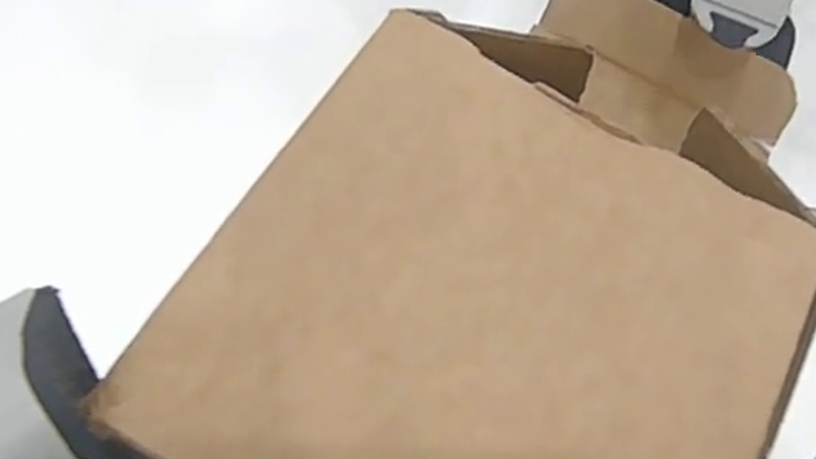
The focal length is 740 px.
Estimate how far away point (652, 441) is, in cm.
9.7
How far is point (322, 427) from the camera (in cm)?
9.1
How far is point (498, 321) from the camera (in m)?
0.10
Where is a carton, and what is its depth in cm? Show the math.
Pixel: (473, 353)
Edge pixels: (269, 166), (770, 444)
Size in pixels = sqrt((770 - 269)^2 + (444 - 166)^2) = 573 px
Physical size: about 8.0 cm
Depth = focal length * physical size / size in pixels = 740 * 8.0 / 573 = 10.3 cm
